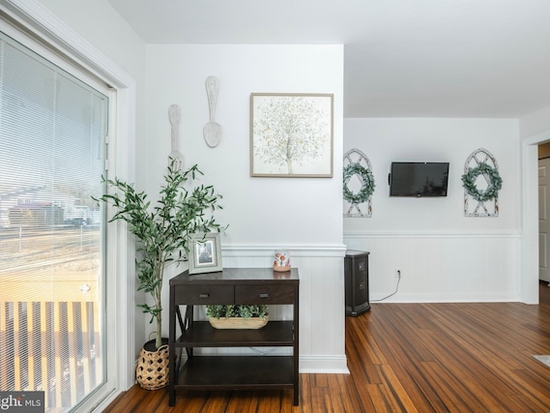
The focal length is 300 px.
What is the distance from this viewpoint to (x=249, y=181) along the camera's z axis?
2301 millimetres

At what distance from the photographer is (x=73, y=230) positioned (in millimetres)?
1764

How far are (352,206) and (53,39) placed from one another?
134 inches

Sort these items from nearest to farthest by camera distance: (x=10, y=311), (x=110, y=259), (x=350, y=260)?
(x=10, y=311)
(x=110, y=259)
(x=350, y=260)

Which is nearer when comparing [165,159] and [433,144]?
[165,159]

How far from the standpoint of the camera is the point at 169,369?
1890 millimetres

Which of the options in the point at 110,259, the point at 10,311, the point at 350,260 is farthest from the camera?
the point at 350,260

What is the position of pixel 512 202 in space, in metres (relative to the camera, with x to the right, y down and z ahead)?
(3.26, -0.05, 3.94)

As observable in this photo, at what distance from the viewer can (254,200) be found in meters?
2.30

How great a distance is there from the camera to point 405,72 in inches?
105

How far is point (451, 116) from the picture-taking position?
3.91 m

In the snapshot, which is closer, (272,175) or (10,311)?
(10,311)

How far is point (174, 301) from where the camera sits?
1895 millimetres

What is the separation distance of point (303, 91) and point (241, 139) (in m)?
0.60

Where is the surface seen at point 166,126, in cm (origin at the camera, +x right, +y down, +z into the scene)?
(-83, -62, 233)

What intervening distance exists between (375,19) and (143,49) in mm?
1712

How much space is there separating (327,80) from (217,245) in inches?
58.2

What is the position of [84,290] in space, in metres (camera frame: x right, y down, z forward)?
(-1.14, 0.51, 1.84)

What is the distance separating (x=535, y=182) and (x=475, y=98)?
5.26 ft

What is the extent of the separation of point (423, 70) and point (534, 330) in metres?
2.86

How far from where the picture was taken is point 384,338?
284 cm

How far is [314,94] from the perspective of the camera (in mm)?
2255

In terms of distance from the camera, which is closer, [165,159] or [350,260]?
[165,159]
